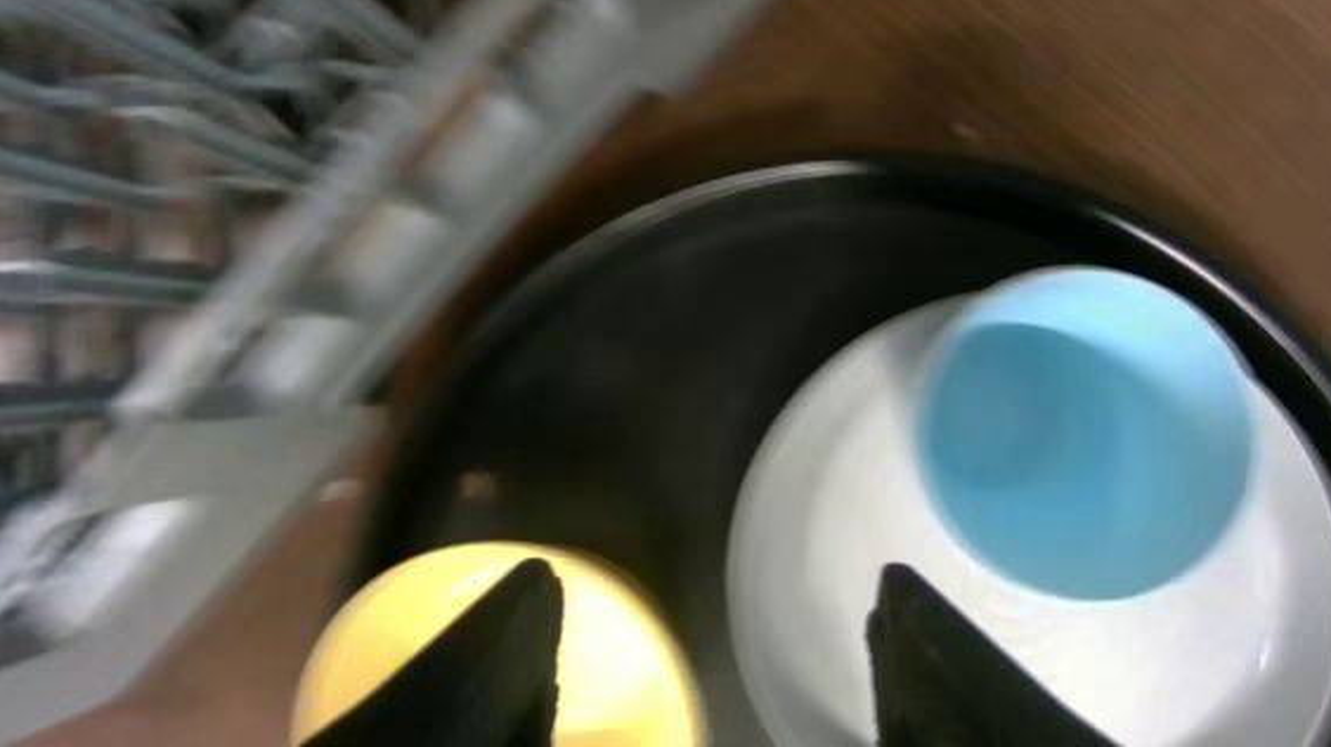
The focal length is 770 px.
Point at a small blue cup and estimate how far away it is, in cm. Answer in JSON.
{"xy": [1081, 405], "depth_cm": 22.5}
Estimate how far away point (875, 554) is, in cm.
26.1
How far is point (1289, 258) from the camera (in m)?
0.259
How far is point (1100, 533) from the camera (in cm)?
19.0
